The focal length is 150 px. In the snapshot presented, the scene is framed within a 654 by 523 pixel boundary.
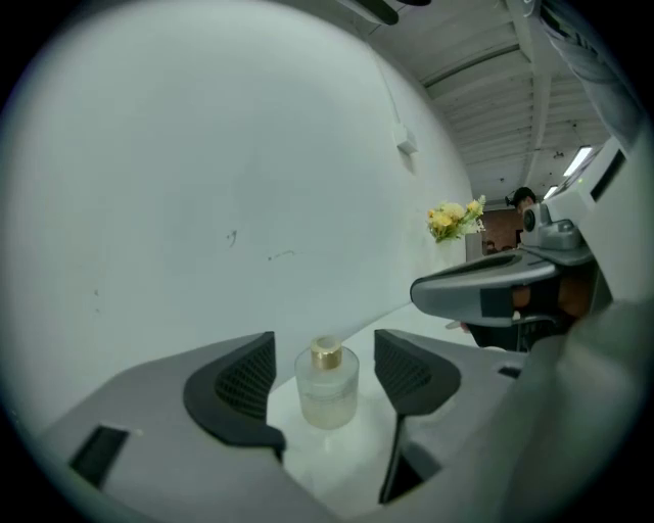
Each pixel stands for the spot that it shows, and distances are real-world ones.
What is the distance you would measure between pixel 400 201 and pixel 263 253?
1.330 ft

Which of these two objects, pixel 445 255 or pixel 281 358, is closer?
pixel 281 358

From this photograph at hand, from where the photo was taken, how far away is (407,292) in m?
0.436

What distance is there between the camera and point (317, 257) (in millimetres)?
275

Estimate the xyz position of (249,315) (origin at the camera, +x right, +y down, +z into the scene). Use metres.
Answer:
(-0.117, 0.083, 0.213)

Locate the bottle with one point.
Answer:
(328, 386)

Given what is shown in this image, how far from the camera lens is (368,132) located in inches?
13.74

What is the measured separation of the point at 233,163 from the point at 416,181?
57.0 cm

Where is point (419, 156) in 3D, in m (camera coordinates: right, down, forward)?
(0.380, -0.428, 0.509)

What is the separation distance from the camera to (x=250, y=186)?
0.207 meters

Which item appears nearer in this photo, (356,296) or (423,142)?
(356,296)

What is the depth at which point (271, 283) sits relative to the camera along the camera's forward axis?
231 millimetres

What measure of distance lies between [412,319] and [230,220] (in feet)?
1.552

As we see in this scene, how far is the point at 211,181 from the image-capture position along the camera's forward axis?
175 mm

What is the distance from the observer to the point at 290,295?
0.249 metres

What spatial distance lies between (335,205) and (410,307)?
0.371m

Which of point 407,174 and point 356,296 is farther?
point 407,174

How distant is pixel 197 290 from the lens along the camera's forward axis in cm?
17.3
